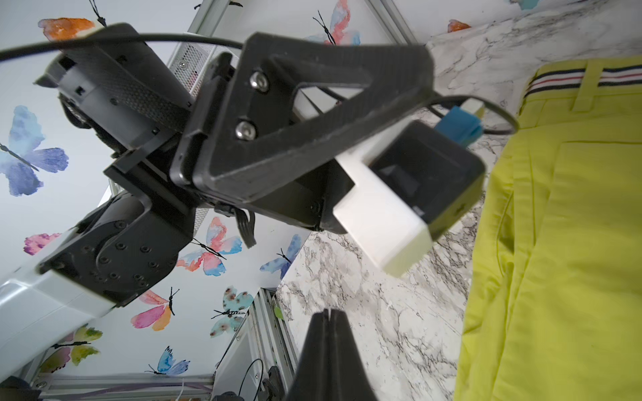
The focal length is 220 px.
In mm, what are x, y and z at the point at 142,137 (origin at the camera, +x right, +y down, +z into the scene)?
(-101, -33, 128)

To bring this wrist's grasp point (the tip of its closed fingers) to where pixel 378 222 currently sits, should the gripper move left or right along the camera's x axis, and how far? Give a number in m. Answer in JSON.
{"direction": "right", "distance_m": 0.019}

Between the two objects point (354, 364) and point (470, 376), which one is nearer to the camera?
point (354, 364)

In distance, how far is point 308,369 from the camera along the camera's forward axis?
0.06 m

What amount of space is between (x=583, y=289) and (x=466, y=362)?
0.13 metres

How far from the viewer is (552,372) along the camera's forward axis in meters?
0.19

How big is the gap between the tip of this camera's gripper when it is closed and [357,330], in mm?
318

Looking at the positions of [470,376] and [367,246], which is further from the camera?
[470,376]

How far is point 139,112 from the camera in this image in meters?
0.12

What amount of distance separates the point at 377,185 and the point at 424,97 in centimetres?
2.9

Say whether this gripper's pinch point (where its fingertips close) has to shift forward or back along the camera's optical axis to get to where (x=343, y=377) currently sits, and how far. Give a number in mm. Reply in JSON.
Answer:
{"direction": "back", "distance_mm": 35}

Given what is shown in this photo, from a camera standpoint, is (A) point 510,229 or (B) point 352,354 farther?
(A) point 510,229

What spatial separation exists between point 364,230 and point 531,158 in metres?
0.29

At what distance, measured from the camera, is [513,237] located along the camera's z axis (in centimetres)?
24.1

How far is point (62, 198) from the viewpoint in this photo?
16.71 inches

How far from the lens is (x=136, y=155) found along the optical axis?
0.12 m

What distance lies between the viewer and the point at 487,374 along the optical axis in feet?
0.68

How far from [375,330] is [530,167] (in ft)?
0.94

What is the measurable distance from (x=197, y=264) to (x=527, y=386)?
1.965 ft

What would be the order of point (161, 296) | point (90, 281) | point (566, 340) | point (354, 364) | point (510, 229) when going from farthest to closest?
point (161, 296) > point (510, 229) > point (566, 340) > point (90, 281) > point (354, 364)

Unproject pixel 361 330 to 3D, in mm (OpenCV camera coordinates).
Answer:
(67, 198, 364)

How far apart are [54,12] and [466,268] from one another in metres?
0.70

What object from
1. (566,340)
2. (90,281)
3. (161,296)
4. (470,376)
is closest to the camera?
(90,281)

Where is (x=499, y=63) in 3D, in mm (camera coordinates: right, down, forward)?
(298, -211, 374)

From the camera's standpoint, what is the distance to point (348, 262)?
1.441ft

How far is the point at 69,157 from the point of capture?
0.41 meters

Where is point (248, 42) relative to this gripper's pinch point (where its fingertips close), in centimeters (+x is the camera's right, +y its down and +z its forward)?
(-3.2, -11.3, 0.0)
